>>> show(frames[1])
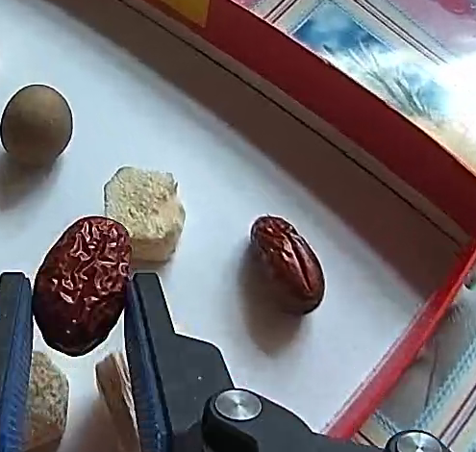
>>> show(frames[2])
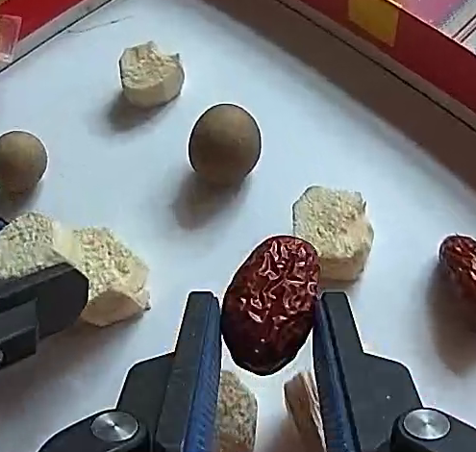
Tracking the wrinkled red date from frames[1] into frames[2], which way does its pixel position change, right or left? right
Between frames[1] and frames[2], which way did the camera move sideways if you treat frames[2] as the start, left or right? right
